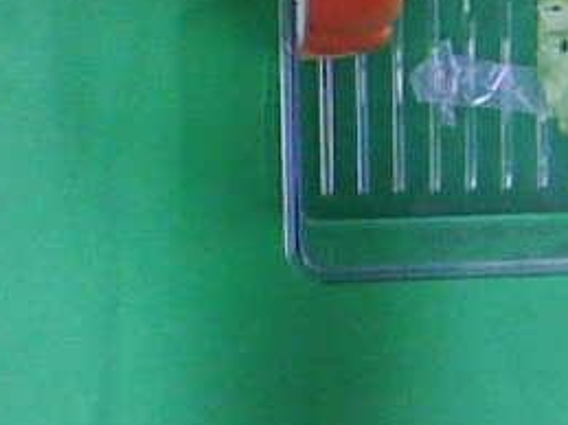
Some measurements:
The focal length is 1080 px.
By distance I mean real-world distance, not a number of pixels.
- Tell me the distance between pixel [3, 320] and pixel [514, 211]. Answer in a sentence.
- A string stretched from pixel [3, 320] to pixel [514, 211] would measure 15.6 cm.
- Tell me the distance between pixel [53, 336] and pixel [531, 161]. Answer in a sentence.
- A string stretched from pixel [53, 336] to pixel [531, 161] would measure 15.2 cm.
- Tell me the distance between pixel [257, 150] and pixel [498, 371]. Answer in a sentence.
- A string stretched from pixel [257, 150] to pixel [498, 371] would measure 10.1 cm.
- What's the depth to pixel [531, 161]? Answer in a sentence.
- Pixel [531, 161] lies at roughly 33.0 cm from the camera.
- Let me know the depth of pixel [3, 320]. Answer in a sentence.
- Measured from the camera, pixel [3, 320] is 31.9 cm away.
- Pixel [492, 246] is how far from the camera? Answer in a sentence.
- The distance between the lens and pixel [492, 246] is 33.4 cm.
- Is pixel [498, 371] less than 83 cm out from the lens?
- Yep
